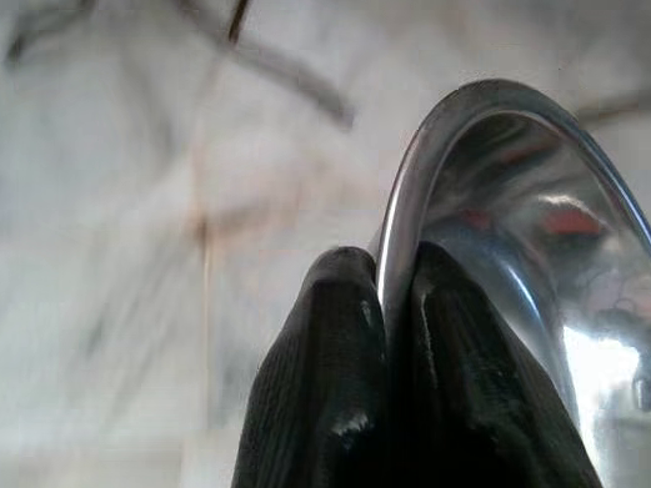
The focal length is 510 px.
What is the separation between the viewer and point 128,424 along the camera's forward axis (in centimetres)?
70.0

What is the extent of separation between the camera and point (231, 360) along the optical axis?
0.73 m

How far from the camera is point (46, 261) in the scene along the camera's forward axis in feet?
2.67

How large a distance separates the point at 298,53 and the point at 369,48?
133mm

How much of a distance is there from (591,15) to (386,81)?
435mm

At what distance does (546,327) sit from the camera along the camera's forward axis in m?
0.19

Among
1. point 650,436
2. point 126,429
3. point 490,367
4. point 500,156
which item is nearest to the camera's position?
point 490,367

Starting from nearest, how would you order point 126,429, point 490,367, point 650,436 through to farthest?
point 490,367
point 650,436
point 126,429

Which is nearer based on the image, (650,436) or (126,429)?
(650,436)

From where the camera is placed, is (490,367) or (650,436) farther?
(650,436)

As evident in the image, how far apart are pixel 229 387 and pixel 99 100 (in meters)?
0.56

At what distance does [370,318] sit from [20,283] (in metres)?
0.88

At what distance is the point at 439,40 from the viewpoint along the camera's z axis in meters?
0.93

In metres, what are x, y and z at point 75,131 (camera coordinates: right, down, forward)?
(-0.435, -0.196, 0.890)

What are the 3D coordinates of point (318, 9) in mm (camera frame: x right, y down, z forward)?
(-14, -455, 970)

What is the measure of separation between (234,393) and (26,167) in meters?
0.54

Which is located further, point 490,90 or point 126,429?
point 126,429

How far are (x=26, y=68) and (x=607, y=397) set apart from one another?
1.07 metres

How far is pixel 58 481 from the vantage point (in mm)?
677

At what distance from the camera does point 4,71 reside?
93.9 cm

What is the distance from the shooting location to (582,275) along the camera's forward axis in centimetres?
19.2

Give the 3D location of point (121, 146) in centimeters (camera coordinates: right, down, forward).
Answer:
(-34.9, -16.7, 87.6)

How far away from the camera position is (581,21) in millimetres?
941
